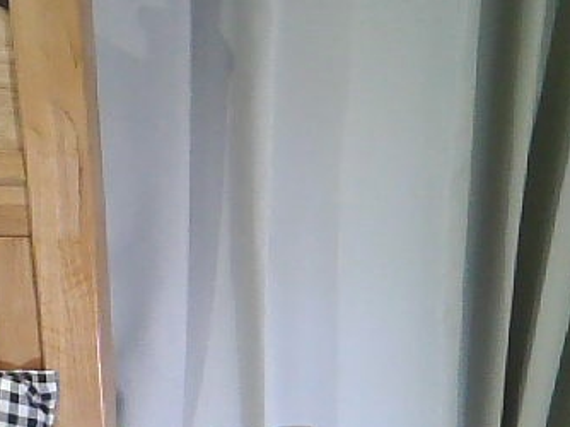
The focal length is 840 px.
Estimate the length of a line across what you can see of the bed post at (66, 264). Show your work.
True size ≈ 7.0 cm
Edge pixels: (35, 267), (106, 261)
Size in the image = √((106 - 35)² + (267 - 261)²) = 71 px
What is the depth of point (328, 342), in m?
0.963
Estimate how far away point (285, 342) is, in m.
0.932
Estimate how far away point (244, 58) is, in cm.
85.1
